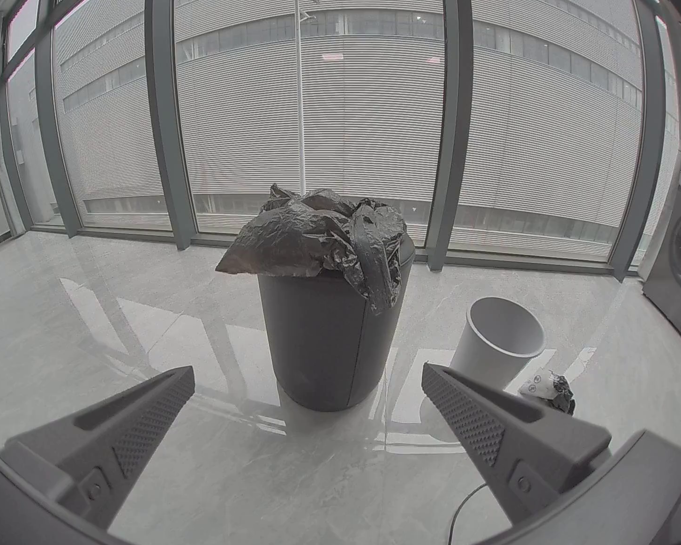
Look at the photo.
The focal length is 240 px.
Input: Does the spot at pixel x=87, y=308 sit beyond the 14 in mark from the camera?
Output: yes
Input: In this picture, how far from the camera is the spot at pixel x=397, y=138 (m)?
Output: That's 1.021 m.
